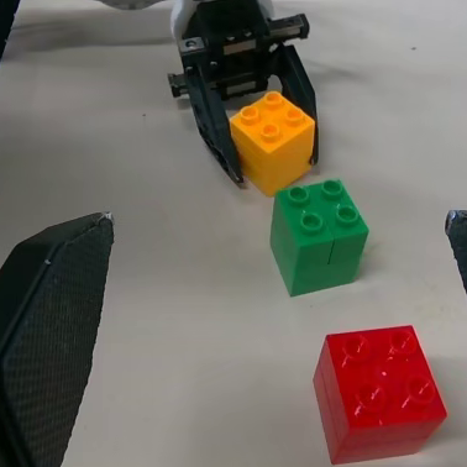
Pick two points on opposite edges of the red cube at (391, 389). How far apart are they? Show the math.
Real size: about 4.1 cm
Edge pixels: (319, 404), (434, 381)
Apparent size = sqrt((434 - 319)^2 + (404 - 381)^2) = 117 px
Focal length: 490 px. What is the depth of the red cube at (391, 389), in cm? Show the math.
Depth = focal length * real size / apparent size = 490 * 4.1 / 117 = 17.2 cm
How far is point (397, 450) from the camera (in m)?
0.168
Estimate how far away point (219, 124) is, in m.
0.259
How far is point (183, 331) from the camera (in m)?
0.205
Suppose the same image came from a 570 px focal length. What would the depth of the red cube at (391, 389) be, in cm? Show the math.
Depth = focal length * real size / apparent size = 570 * 4.1 / 117 = 20.0 cm
